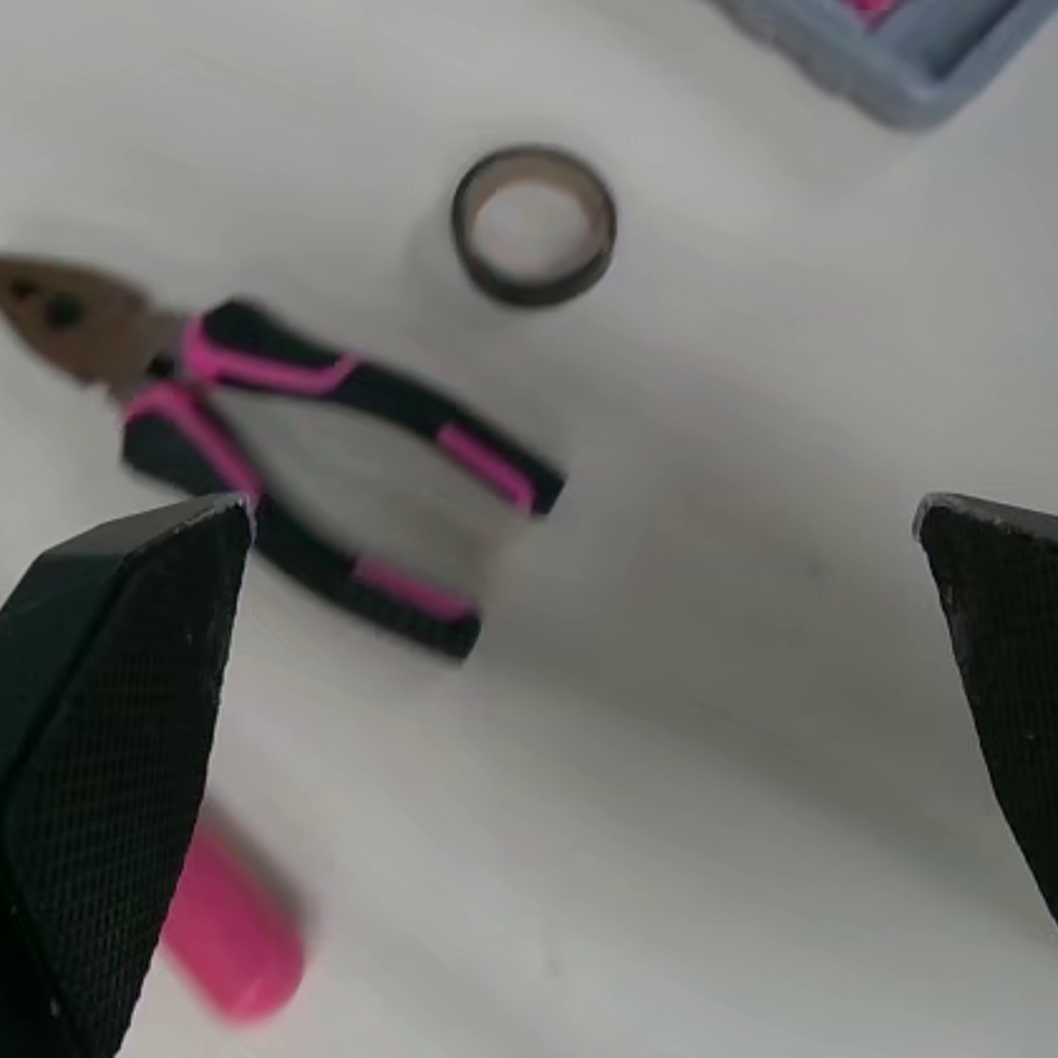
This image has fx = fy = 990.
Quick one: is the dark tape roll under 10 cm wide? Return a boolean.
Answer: True
